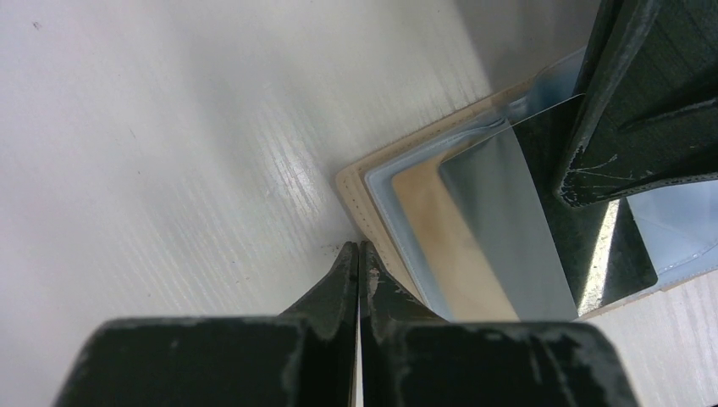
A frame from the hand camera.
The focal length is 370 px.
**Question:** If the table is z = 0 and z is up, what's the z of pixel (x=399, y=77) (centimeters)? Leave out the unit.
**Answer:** 0.0

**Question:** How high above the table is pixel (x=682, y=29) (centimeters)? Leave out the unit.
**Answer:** 5.4

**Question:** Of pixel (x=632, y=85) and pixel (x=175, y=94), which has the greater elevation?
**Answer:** pixel (x=632, y=85)

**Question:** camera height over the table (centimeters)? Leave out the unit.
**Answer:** 14.3

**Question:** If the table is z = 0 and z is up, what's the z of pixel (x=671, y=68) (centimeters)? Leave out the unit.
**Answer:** 5.0

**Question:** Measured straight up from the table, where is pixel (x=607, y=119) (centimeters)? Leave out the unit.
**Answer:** 3.8

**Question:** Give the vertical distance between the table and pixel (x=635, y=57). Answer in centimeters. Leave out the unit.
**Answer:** 4.8

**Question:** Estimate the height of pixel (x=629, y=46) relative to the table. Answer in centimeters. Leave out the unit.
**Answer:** 5.1

